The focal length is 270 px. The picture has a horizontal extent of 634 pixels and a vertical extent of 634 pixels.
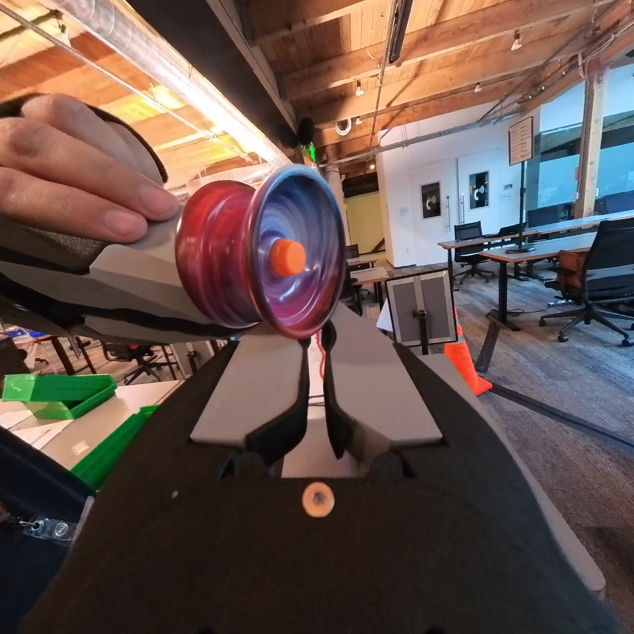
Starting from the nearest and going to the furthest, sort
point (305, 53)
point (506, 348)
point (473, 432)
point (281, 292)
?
point (473, 432) < point (281, 292) < point (506, 348) < point (305, 53)

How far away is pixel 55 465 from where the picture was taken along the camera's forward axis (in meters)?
0.247

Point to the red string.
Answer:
(322, 361)

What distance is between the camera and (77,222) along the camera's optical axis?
10.4 cm

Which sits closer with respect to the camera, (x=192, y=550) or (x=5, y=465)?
(x=192, y=550)

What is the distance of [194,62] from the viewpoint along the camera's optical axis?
7.040 ft

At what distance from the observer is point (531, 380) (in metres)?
1.973

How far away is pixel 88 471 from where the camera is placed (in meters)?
0.715

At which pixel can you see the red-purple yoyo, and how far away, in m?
(261, 254), 0.086 m

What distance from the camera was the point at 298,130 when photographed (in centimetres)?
470.9

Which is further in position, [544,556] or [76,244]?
[76,244]

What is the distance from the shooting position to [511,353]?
2.367m

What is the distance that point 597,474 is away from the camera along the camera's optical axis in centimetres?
125.3

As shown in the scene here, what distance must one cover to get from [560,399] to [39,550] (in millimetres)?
2385

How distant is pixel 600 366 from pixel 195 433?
2871 millimetres

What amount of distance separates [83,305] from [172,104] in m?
5.068

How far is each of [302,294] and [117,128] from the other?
134mm

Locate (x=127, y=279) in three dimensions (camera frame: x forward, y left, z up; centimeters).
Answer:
(9.7, 6.9, 1.4)

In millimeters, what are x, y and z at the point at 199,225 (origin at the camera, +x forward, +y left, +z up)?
(88, 39, 30)
